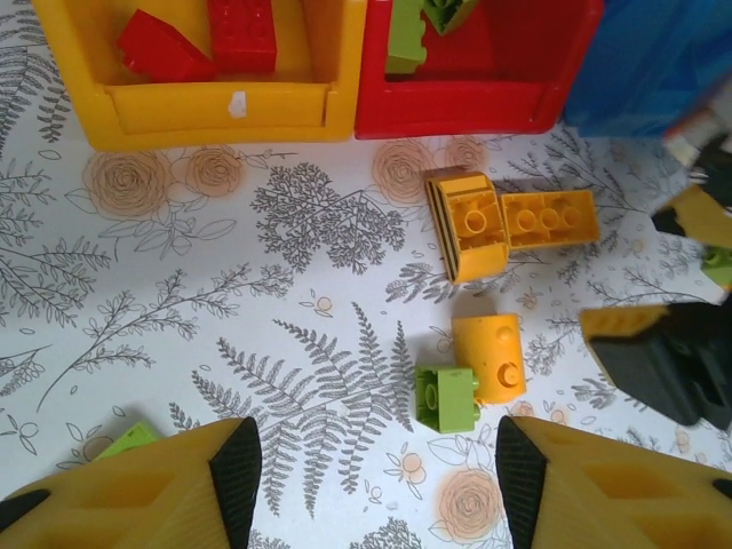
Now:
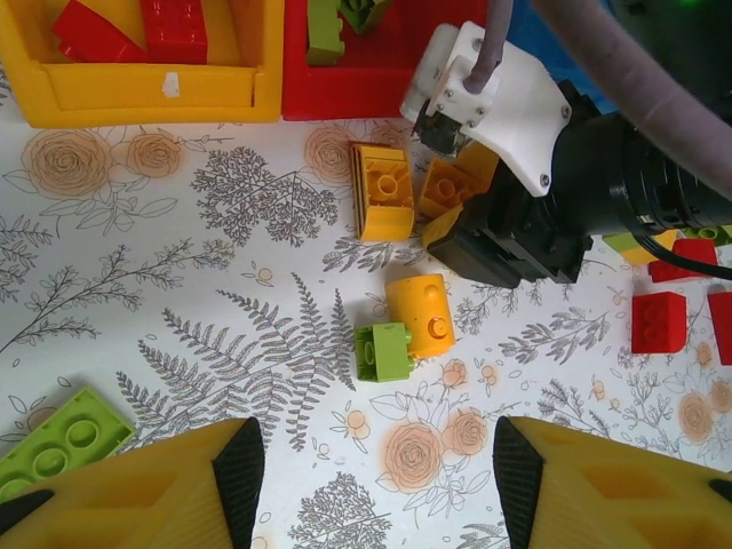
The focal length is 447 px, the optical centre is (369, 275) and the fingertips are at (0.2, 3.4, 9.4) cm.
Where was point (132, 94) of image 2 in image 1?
[195, 115]
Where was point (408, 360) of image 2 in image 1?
[474, 409]
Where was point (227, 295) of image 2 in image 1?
[283, 325]
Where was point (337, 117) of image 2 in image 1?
[415, 135]
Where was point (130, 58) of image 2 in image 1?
[197, 75]
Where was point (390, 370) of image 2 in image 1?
[455, 420]
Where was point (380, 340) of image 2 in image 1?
[445, 387]
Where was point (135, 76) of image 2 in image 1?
[201, 96]
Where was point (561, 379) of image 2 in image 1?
[639, 427]
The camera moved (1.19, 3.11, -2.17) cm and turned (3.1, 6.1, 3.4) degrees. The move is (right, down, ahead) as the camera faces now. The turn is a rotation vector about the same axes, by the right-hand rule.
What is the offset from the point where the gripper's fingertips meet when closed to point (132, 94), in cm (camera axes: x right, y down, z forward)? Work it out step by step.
Same point in image 1: (195, 115)
Lens distortion: small
With the camera's turn undone = (195, 115) rotated by (-3.1, -6.1, -3.4) degrees = (132, 147)
Parallax in y = 147 - 94 = 53 px
Pixels from centre = 147 - 275 = -128 px
Depth = (focal length * move down - pixels from centre * move ahead) / parallax = (447 * 3.11 - (-128) * (-2.17)) / 53 = (1390.17 - 277.76) / 53 = 1112.41 / 53 = 21.0 cm
Right of the camera: about -11.4 cm
Down from the camera: about -8.6 cm
Offset = (right, down, depth) - fingertips = (-11.4, -8.6, 21.0) - (0.2, 3.4, 9.4) = (-11.6, -12.0, 11.6) cm
Between the fingers? no
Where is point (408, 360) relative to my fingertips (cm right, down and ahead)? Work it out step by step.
Same point in image 1: (474, 409)
Lens distortion: small
With the camera's turn undone = (474, 409) rotated by (-3.1, -6.1, -3.4) degrees = (435, 428)
Parallax in y = 428 - 360 = 68 px
Pixels from centre = 428 - 275 = 153 px
Depth = (focal length * move down - pixels from centre * move ahead) / parallax = (447 * 3.11 - 153 * (-2.17)) / 68 = (1390.17 - (-332.01)) / 68 = 1722.18 / 68 = 25.3 cm
Right of the camera = (x - centre x) * depth / focal length = (408 - 369) * 25.3 / 447 = 2.2 cm
Down from the camera = (y - centre y) * depth / focal length = (360 - 275) * 25.3 / 447 = 4.8 cm
Offset = (right, down, depth) - fingertips = (2.2, 4.8, 25.3) - (0.2, 3.4, 9.4) = (2.0, 1.4, 15.9) cm
Between the fingers? no
